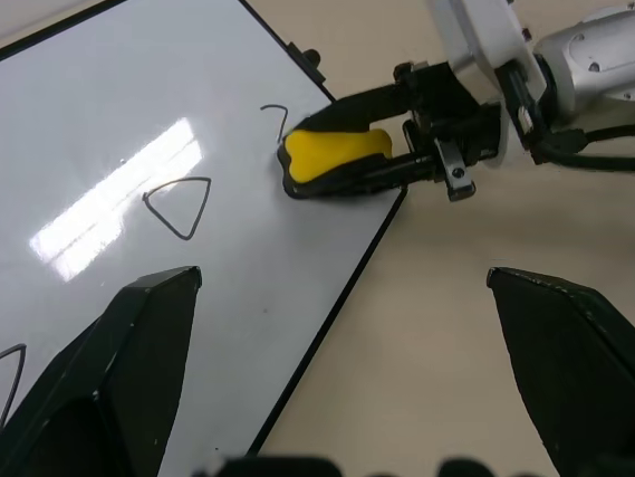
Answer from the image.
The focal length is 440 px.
[request] Quick one: depth of the spot at column 520, row 294? Round it.
[reply] 9 cm
[request] Quick one: the eraser @ column 332, row 155 or the spot at column 397, row 253, which is farther out from the camera?
[reply] The spot at column 397, row 253
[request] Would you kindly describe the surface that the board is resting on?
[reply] The board is resting on a plain beige surface.
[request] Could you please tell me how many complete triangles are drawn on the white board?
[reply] One triangle.
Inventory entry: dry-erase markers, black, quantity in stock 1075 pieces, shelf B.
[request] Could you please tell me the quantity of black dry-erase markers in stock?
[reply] 1075 pieces
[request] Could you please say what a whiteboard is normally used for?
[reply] It is normally used for writing or drawing with markers that can be wiped off.
[request] Which is nearer to the camera, would you say: the spot at column 395, row 167 or the spot at column 17, row 303?
[reply] The spot at column 17, row 303
[request] How long would a straight line from the spot at column 395, row 167 to the eraser @ column 332, row 155 be? Round it.
[reply] 4 cm
